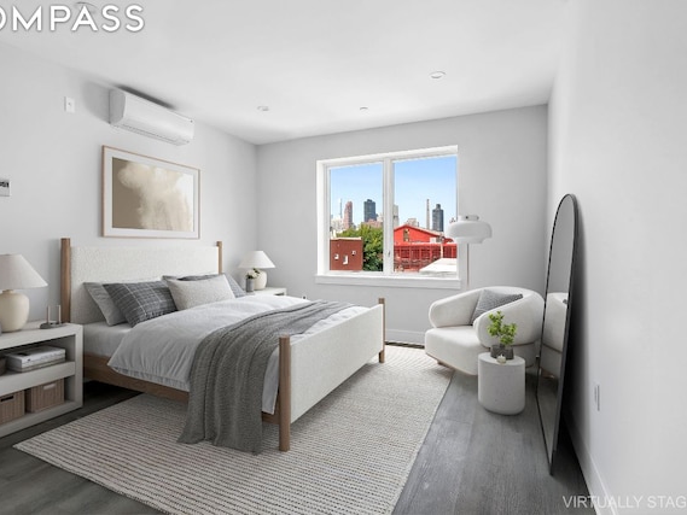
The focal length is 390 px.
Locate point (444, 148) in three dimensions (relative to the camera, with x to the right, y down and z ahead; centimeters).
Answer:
(118, -127, 464)

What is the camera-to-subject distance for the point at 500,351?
2837 millimetres

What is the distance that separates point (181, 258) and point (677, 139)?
4069 millimetres

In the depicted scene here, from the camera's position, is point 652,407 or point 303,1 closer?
point 652,407

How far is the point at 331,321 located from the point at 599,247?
1.87 metres

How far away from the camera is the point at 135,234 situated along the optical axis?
3.76 metres

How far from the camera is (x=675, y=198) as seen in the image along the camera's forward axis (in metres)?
1.14

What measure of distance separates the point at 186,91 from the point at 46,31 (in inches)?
45.4

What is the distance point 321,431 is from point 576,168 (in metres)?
2.26

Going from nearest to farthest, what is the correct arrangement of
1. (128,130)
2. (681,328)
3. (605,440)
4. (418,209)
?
(681,328), (605,440), (128,130), (418,209)

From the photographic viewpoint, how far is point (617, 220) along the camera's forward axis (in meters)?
1.60

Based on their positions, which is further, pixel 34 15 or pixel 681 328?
pixel 34 15

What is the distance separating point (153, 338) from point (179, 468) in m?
0.94

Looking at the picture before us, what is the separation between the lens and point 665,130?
119 cm

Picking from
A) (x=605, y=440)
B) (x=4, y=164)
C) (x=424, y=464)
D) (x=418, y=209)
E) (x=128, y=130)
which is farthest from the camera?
(x=418, y=209)

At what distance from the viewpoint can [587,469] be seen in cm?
197

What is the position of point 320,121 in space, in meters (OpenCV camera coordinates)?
(-0.27, -1.59, 4.58)

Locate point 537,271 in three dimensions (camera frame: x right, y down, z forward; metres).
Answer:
(2.03, 0.15, 4.19)

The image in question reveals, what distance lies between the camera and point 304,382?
2.41 metres

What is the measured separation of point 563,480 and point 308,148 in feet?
14.5

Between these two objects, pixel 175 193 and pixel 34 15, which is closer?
pixel 34 15

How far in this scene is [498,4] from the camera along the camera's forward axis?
2.44 m

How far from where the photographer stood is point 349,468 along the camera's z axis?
2.08m
